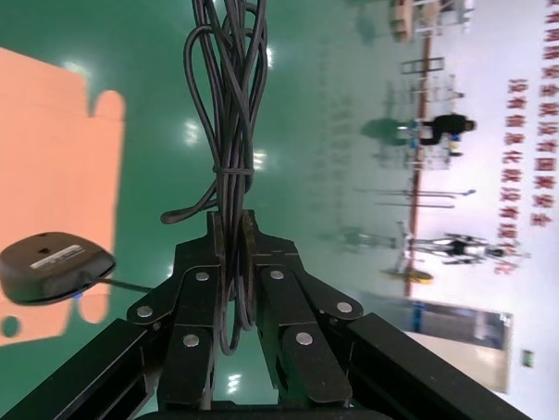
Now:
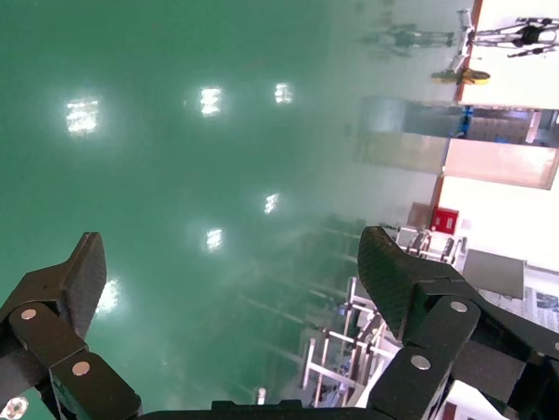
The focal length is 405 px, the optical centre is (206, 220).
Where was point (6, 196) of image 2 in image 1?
out of view
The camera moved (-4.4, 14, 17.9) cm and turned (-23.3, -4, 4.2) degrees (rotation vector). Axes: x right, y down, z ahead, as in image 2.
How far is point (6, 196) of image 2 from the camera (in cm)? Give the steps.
Match in image 1: out of view, so can't triangulate
Depth: about 40.1 cm
